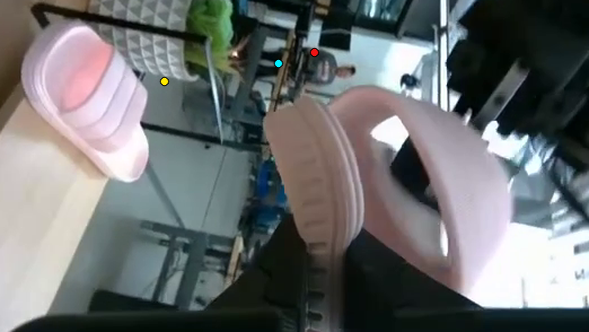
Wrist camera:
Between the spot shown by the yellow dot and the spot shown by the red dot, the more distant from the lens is the spot shown by the red dot.
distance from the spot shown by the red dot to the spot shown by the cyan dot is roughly 0.62 m
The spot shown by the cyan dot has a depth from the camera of 4.07 m.
